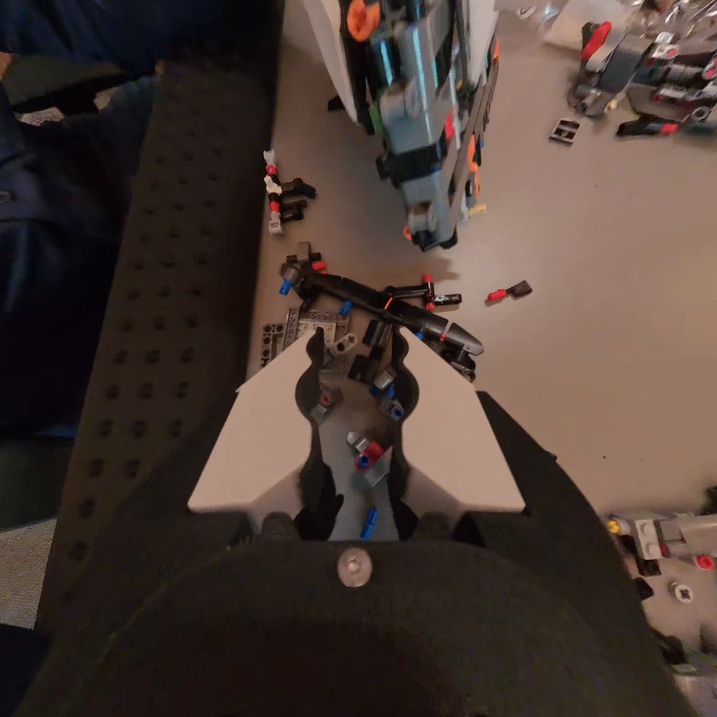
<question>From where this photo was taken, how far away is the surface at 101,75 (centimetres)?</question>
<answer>41.1 cm</answer>
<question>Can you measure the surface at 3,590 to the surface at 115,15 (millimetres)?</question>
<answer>1434 mm</answer>
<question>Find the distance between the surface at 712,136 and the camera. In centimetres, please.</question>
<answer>19.6 cm</answer>
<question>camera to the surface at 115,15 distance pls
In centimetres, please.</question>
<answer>23.6 cm</answer>
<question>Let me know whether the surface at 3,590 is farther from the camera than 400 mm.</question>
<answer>yes</answer>
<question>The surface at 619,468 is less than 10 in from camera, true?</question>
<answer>yes</answer>
